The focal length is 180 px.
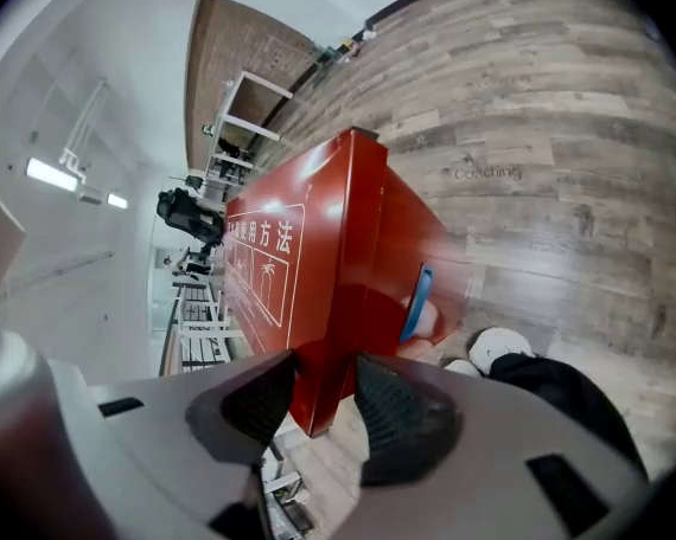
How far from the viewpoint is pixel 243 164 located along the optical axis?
7.975 feet

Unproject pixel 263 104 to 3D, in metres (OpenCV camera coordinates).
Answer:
(-1.016, -2.384, 1.883)

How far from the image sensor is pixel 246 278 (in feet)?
0.61

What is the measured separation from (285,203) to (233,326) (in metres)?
2.78

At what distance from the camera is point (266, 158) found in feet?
6.72

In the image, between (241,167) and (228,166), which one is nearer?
(228,166)

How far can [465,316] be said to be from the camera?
44.8cm

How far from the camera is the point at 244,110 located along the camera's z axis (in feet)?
6.49

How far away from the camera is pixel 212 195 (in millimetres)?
4685

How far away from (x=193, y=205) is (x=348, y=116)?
69.53 inches

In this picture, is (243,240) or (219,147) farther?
(219,147)

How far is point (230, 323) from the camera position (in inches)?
95.34

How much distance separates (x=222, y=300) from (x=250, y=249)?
3657 mm

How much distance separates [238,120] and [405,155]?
1918mm

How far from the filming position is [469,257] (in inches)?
17.96

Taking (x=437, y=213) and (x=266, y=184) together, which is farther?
(x=437, y=213)

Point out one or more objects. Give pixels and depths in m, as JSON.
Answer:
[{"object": "lid", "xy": [260, 261], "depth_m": 0.150}]

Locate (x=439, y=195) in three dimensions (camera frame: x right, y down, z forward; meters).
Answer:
(0.334, -0.239, 0.525)
